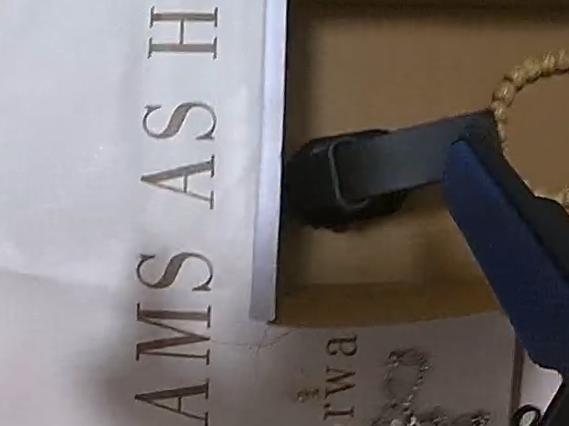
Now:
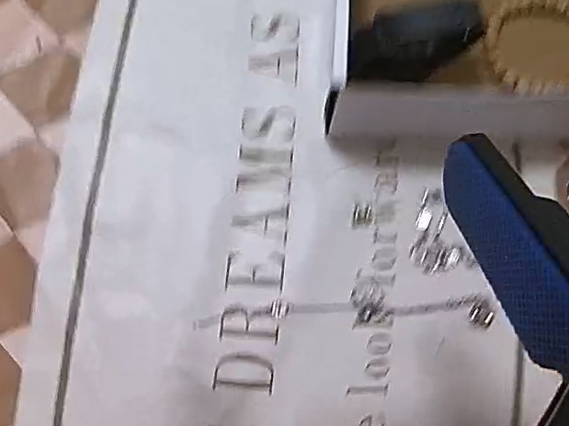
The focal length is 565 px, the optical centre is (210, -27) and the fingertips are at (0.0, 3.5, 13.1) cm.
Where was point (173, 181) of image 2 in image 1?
[53, 351]
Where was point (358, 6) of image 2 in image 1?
[301, 84]
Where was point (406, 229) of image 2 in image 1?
[366, 402]
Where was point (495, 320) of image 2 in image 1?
out of view
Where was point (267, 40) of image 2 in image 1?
[167, 140]
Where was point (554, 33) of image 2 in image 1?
out of view
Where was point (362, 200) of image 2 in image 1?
[308, 372]
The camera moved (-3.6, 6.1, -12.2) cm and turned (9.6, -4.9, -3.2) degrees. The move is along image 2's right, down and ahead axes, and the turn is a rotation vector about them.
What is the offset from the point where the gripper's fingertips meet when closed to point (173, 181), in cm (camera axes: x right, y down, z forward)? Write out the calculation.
Same point in image 1: (53, 351)
Lens distortion: too large to triangulate
Depth by eye ≈ 27.9 cm
Right of the camera ≈ -1.9 cm
Down from the camera ≈ 10.8 cm
From the fingertips = (right, down, depth) - fingertips = (-1.9, 10.8, 27.9) - (0.0, 3.5, 13.1) = (-1.9, 7.3, 14.8) cm
Between the fingers? no
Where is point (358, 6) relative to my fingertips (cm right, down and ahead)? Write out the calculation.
Same point in image 1: (301, 84)
Lens distortion: small
Without the rotation = (301, 84) rotated by (-9.6, 4.9, 3.2) degrees = (348, 196)
Shift in y = 196 - 6 = 190 px
Pixels from centre = 196 - (-27) = 223 px
Depth = (focal length * move down - pixels from centre * move ahead) / shift = (565 * 6.1 - 223 * (-12.2)) / 190 = (3446.5 - (-2720.6)) / 190 = 6167.1 / 190 = 32.5 cm
Right of the camera ≈ 8.8 cm
Down from the camera ≈ 1.9 cm
From the fingertips = (right, down, depth) - fingertips = (8.8, 1.9, 32.5) - (0.0, 3.5, 13.1) = (8.8, -1.6, 19.4) cm
Between the fingers? no
